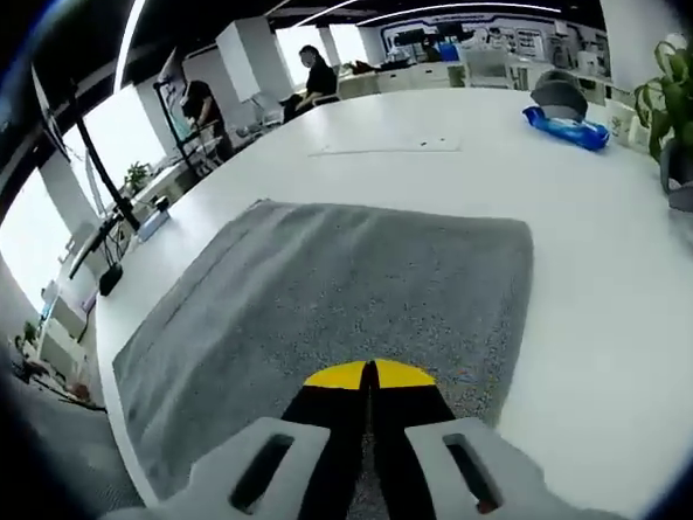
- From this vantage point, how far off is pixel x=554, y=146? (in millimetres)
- Pixel x=554, y=146 sits about 247 millimeters away.
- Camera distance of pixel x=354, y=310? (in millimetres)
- Depth: 174 millimeters.
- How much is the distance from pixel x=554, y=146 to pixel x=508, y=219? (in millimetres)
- approx 226 millimeters
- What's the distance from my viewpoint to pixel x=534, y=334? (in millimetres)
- Its depth is about 115 millimeters.
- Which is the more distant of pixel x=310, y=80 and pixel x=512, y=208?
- Farther: pixel x=310, y=80
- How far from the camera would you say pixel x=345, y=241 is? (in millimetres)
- Approximately 231 millimeters.
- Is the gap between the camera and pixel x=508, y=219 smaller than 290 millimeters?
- Yes
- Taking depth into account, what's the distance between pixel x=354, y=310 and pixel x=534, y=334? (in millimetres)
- Looks like 125 millimeters.
